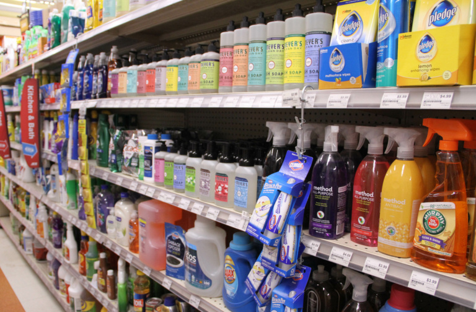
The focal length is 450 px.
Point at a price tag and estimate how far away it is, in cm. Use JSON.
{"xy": [423, 282], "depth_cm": 83.1}
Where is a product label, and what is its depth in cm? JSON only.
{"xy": [437, 227], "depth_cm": 83.8}
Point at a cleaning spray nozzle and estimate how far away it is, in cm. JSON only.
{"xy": [357, 284], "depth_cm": 97.3}
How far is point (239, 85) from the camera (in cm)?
120.8
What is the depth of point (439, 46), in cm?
79.3
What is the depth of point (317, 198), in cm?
100.3
